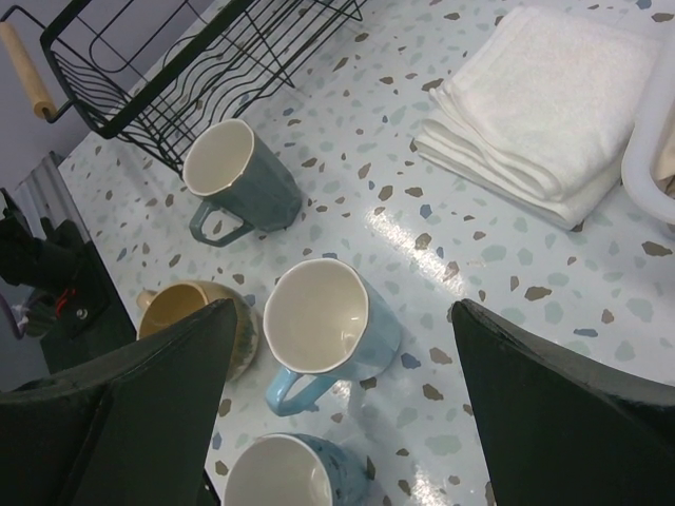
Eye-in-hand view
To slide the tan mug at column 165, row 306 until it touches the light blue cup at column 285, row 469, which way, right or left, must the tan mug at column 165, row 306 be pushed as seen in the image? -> right
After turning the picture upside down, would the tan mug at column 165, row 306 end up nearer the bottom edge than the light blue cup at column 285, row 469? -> yes
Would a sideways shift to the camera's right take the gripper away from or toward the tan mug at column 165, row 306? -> away from
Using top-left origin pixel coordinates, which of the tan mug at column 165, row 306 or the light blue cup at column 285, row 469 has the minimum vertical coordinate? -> the tan mug
